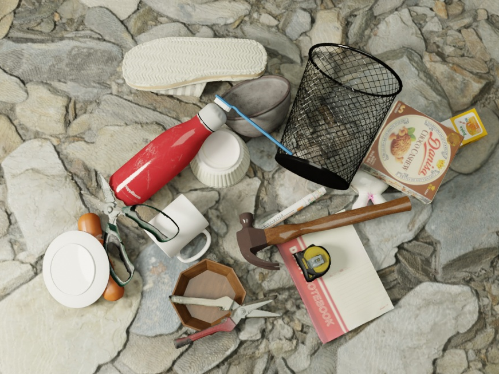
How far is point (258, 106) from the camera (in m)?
0.943
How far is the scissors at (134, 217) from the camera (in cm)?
89.3
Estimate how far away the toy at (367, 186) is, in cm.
100.9
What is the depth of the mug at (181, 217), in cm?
94.5
